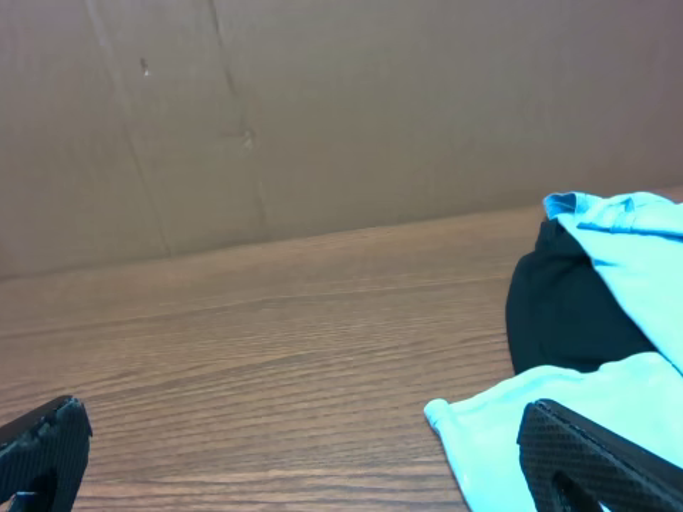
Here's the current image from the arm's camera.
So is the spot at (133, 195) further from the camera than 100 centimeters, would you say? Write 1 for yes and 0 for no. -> 0
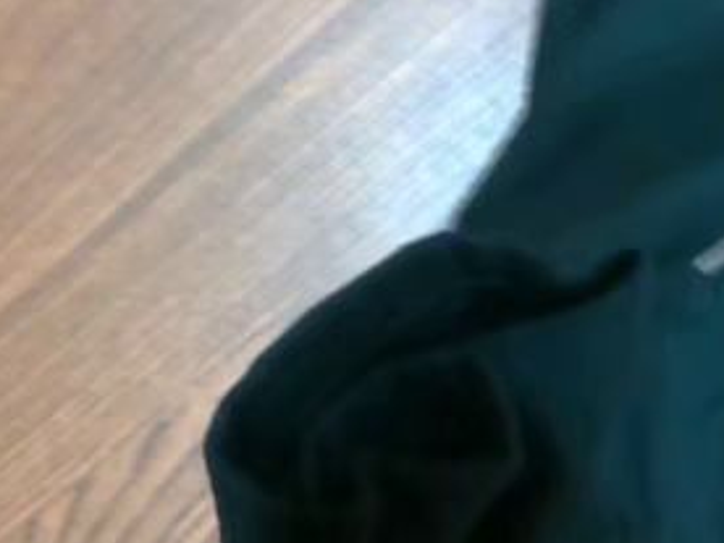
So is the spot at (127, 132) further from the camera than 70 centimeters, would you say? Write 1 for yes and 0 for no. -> 0
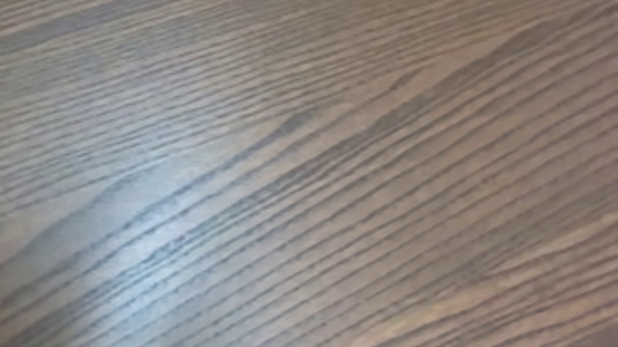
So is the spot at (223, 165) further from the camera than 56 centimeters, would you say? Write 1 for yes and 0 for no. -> 0
